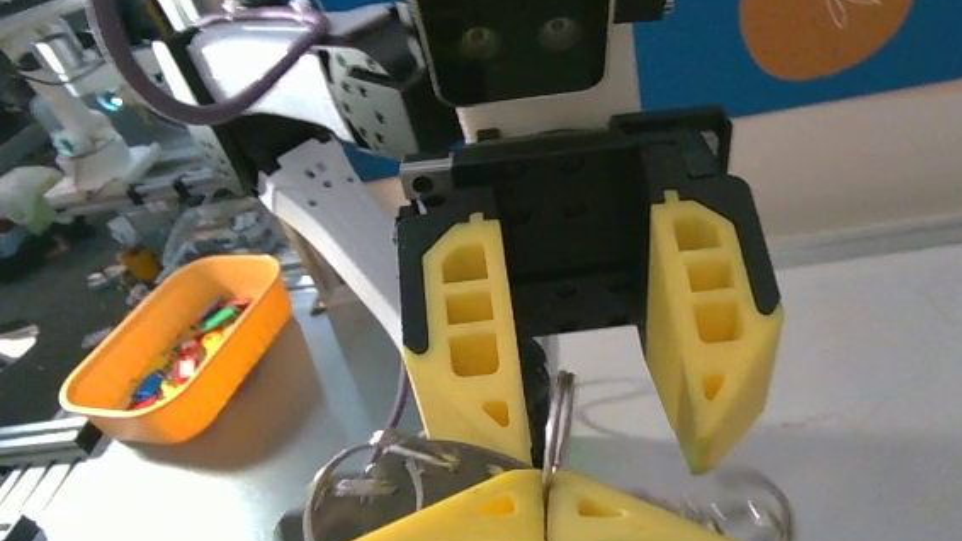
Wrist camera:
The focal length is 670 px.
[request] What's the distance from my viewpoint to the orange bin seen at (99,385) in meters?
[reply] 0.711
[request] I'd like the real length of the orange bin seen at (99,385), please. (Unit: meters)
[reply] 0.247
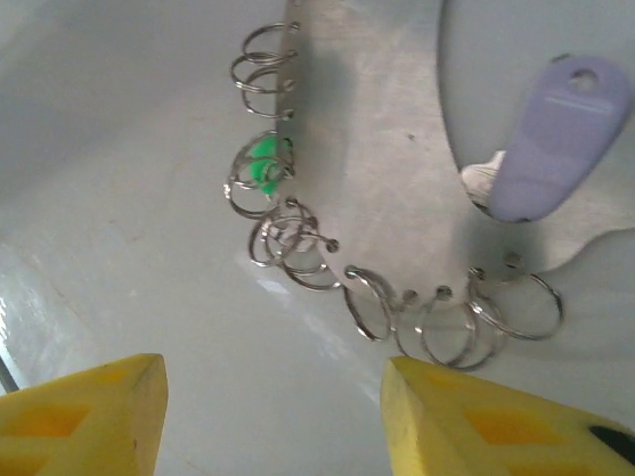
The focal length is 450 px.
[request] What's the distance from my viewpoint to the purple-headed key seen at (578,108) in meters?
[reply] 0.114
[request] I'd like the real length of the purple-headed key seen at (578,108), please. (Unit: meters)
[reply] 0.045
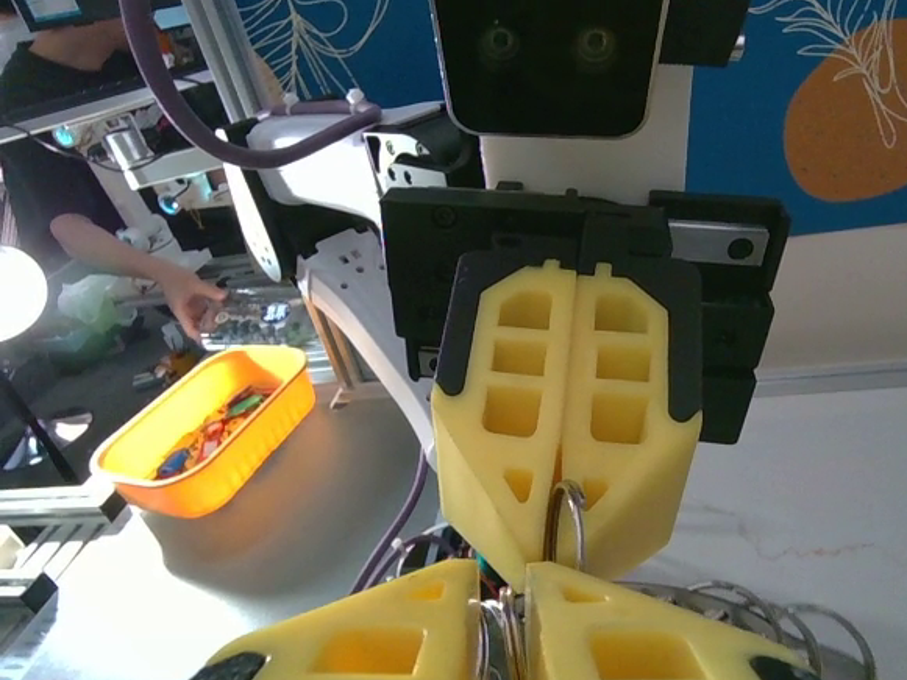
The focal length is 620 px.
[request] What's the distance from my viewpoint to the yellow bin seen at (130,459) in meters?
[reply] 0.686
